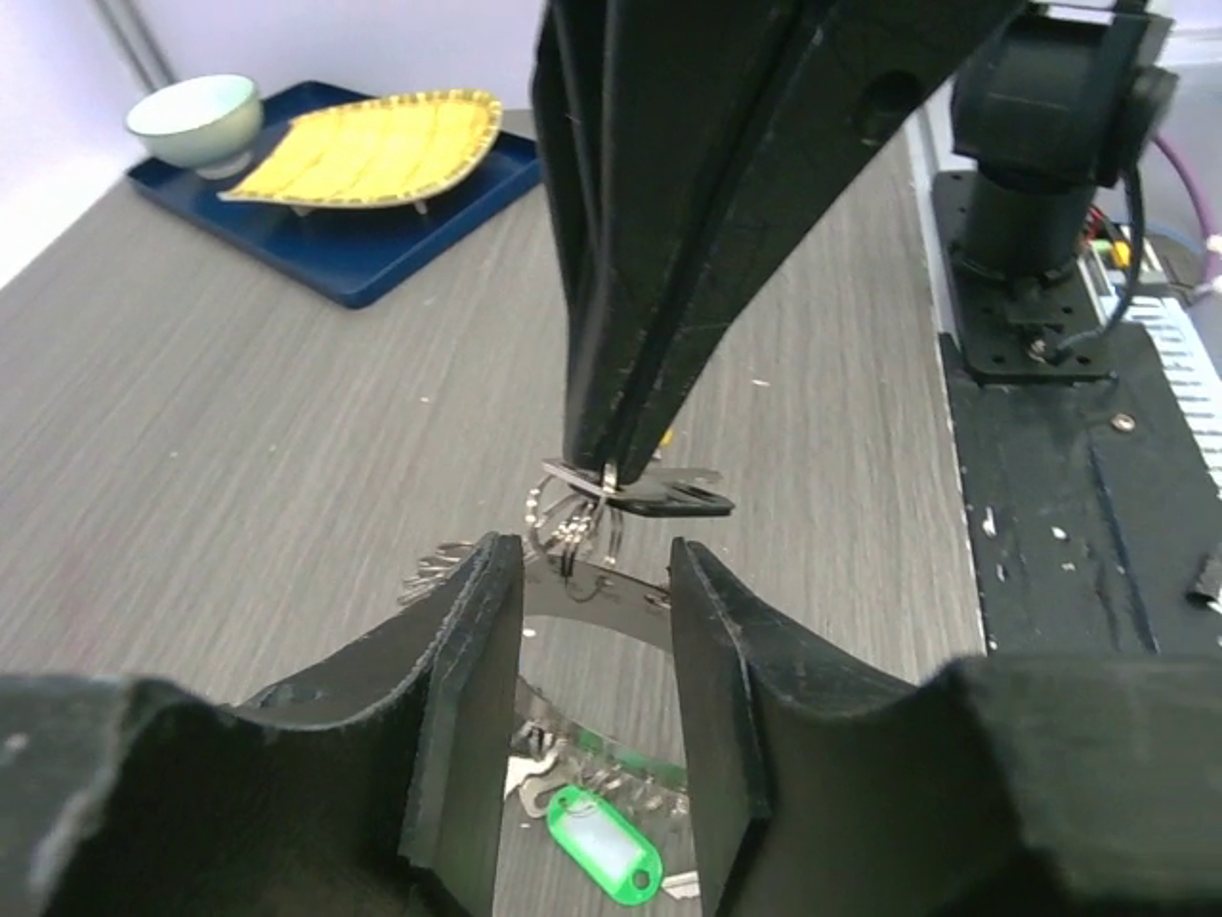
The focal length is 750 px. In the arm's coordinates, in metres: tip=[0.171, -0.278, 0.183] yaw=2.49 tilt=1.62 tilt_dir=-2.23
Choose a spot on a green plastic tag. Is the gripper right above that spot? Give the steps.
Green plastic tag: at (606, 841)
Spot straight below the gripper: (595, 554)
Gap right in the image ≈ -0.025 m
Gap up in the image ≈ -0.008 m
Image right, in the arm's axes = (cos(yaw), sin(yaw)) = (cos(2.49), sin(2.49)) = (-0.795, 0.606)
Image up, in the arm's axes = (-sin(yaw), cos(yaw)) = (-0.606, -0.795)
Move = gap right · image right + gap up · image up = -0.025 · (-0.795, 0.606) + (-0.008) · (-0.606, -0.795) = (0.025, -0.009) m
Goal = tip + move = (0.171, -0.278) + (0.025, -0.009) = (0.196, -0.287) m
Length of the move = √(0.025² + (-0.009)²) = 0.027 m
Lined up (within 0.02 m)? 0.027 ≥ 0.02, so no
